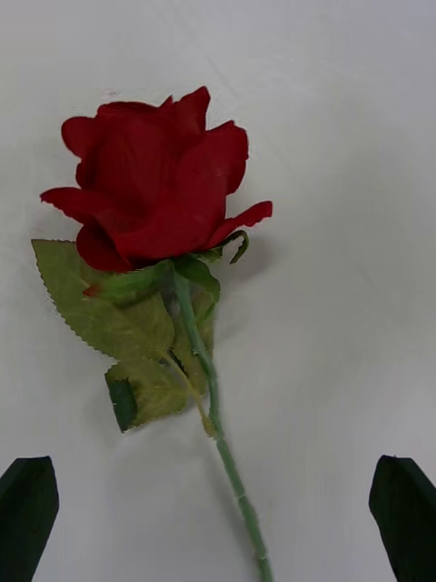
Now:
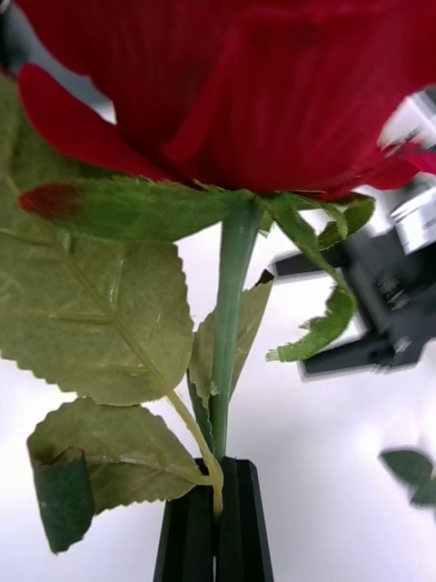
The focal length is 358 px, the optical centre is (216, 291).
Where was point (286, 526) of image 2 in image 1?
out of view
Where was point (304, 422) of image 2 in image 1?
out of view
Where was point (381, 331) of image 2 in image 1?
out of view
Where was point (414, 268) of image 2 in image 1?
out of view
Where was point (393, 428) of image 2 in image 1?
out of view
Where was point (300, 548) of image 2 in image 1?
out of view
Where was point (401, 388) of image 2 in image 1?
out of view
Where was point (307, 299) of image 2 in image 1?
out of view
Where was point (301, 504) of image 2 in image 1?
out of view
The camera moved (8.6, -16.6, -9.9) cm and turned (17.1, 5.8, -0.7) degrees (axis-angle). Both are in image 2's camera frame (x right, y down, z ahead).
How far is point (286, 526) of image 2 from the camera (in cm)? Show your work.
Same point in image 1: out of view, so can't triangulate
Estimated depth ≈ 35.9 cm
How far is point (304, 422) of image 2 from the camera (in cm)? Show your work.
Same point in image 1: out of view, so can't triangulate
Estimated depth ≈ 41.6 cm
